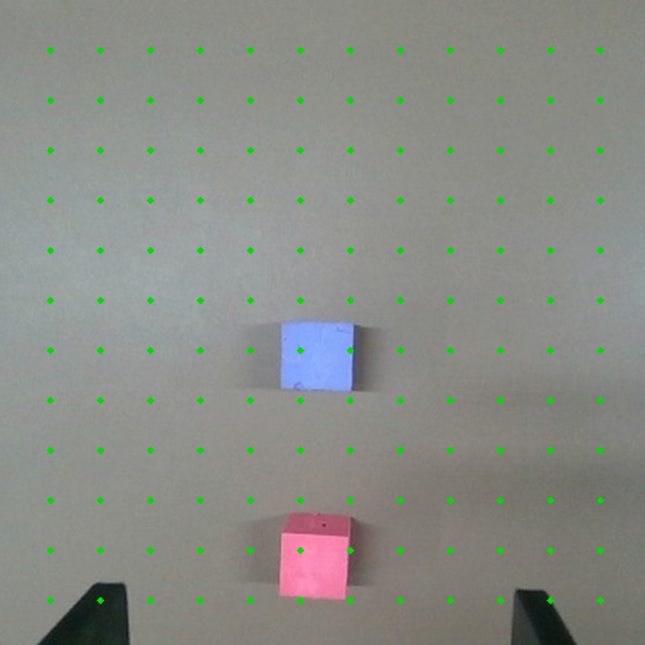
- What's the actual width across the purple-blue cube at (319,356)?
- 6cm
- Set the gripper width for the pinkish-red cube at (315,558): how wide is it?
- 6cm
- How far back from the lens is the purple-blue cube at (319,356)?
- 56cm
